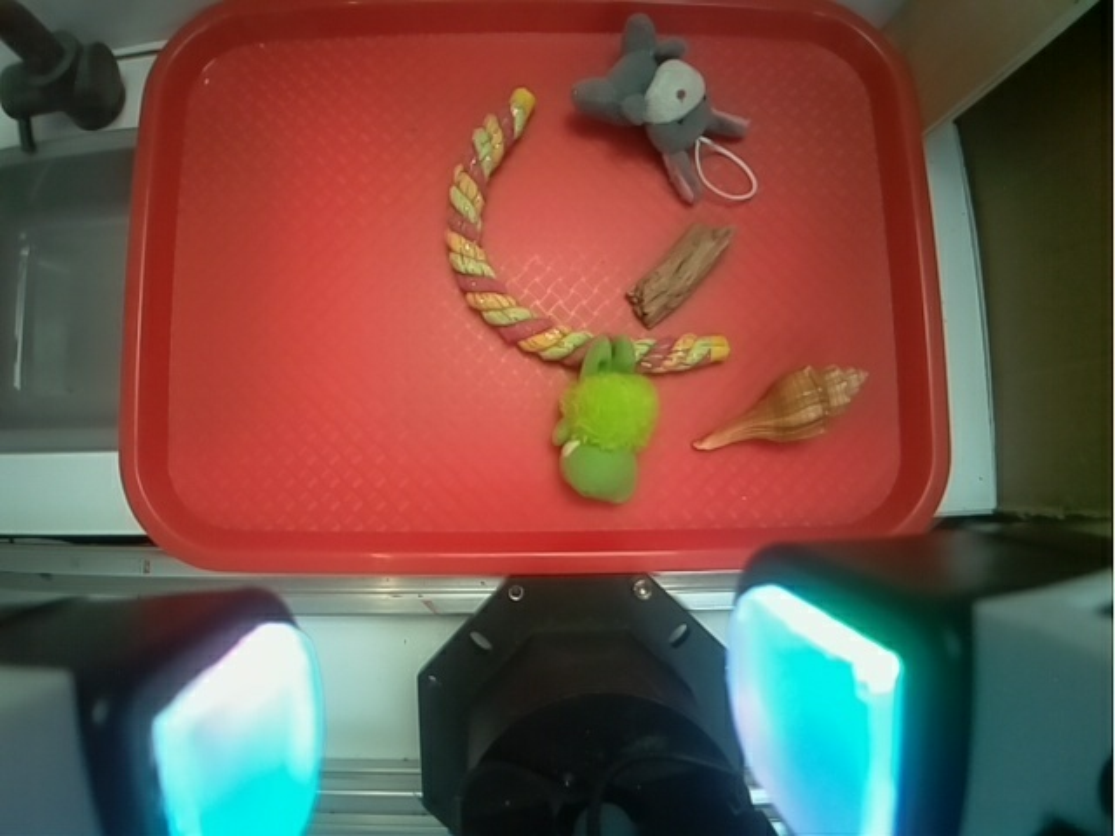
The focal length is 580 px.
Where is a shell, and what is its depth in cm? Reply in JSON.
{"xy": [795, 404], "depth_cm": 26.5}
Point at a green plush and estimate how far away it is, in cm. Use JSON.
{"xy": [605, 427], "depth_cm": 25.6}
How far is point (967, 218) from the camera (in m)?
0.305
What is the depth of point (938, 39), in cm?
26.8
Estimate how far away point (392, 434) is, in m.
0.286
